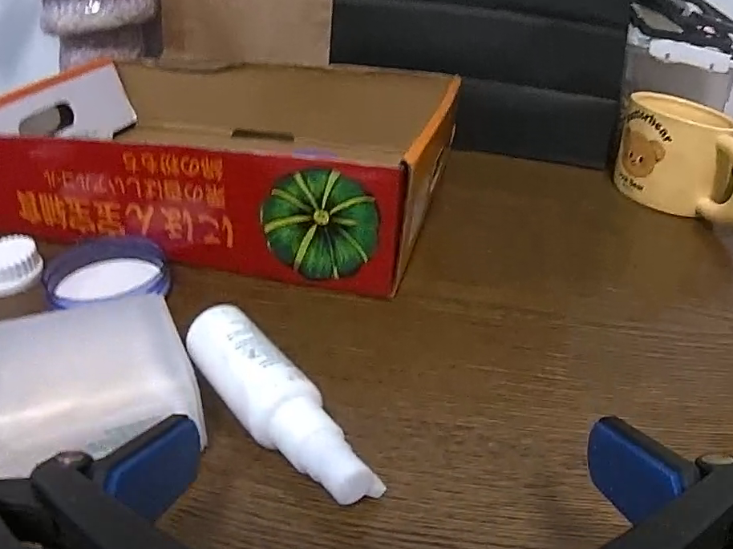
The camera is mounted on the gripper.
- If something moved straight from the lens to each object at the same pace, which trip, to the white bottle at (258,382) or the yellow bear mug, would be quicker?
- The white bottle.
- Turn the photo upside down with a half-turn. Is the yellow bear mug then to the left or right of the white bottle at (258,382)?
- Left.
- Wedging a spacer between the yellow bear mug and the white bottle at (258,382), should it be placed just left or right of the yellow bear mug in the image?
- Left.
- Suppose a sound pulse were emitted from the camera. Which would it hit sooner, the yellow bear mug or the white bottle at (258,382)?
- The white bottle.
